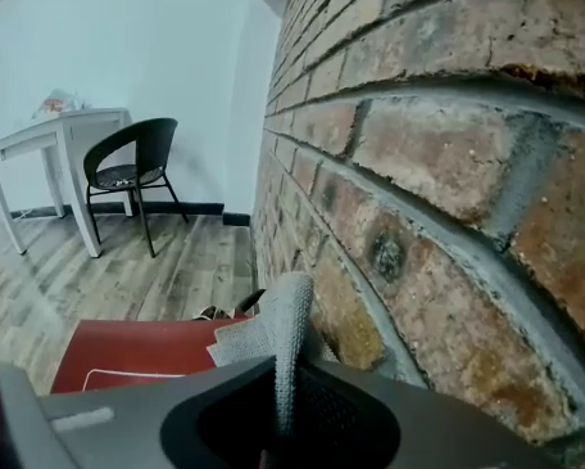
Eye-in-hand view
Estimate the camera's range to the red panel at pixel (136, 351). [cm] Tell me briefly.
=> Roughly 9.2 cm from the viewpoint.
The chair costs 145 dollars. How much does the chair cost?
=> The chair costs 145 dollars.
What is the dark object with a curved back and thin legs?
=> It is a chair.
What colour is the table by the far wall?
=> The table is white.
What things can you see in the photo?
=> Brick wall, chair, table, cloth, red flat-topped object, wooden floor
